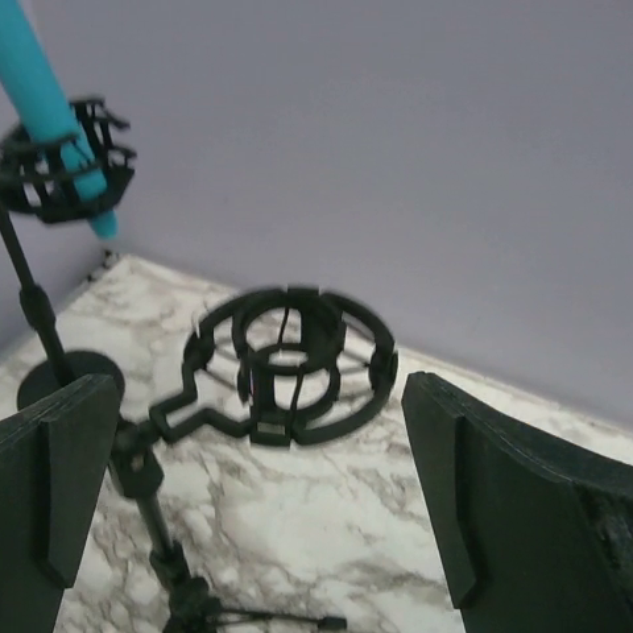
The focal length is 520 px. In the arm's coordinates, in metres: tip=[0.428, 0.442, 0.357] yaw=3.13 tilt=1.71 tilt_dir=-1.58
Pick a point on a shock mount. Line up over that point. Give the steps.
Shock mount: at (3, 178)
Going straight down, the gripper lands: below the picture
Gap right in the picture ≈ -0.164 m
Gap up in the picture ≈ 0.200 m
Picture right, in the arm's axes = (cos(yaw), sin(yaw)) = (cos(3.13), sin(3.13)) = (-1.000, 0.012)
Picture up, in the arm's axes = (-sin(yaw), cos(yaw)) = (-0.012, -1.000)
Move = gap right × picture right + gap up × picture up = -0.164 × (-1.000, 0.012) + 0.200 × (-0.012, -1.000) = (0.162, -0.202) m
New position = tip + move = (0.428, 0.442) + (0.162, -0.202) = (0.590, 0.240) m
Distance to move = √(0.162² + (-0.202)²) = 0.259 m
Lined up before moving (within 0.02 m)? 0.259 ≥ 0.02, so no
